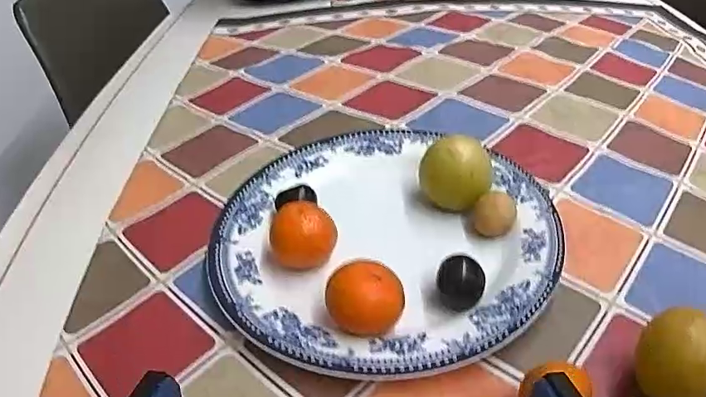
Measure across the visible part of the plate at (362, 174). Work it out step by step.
True size: about 21.7 cm
Edge pixels: (207, 254), (563, 254)
Apparent size = 563 - 207 = 356 px
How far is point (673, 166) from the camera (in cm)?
36.1
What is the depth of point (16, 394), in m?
0.254
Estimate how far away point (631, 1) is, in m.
0.715
